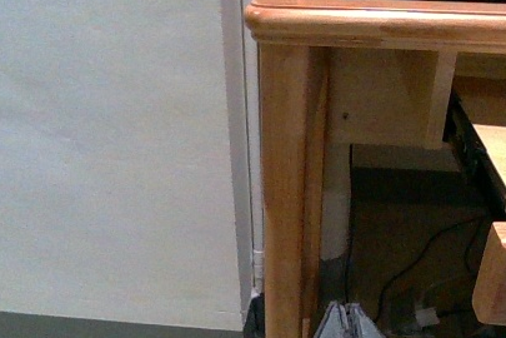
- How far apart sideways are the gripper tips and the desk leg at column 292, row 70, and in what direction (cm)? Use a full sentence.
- Centering the tool tip on the desk leg at column 292, row 70 calls for a sideways translation of 1.1 cm to the left.
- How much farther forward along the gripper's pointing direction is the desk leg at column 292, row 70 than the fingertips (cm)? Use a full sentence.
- In the pointing direction, the distance still to close between the jaws and the desk leg at column 292, row 70 is 30.0 cm.
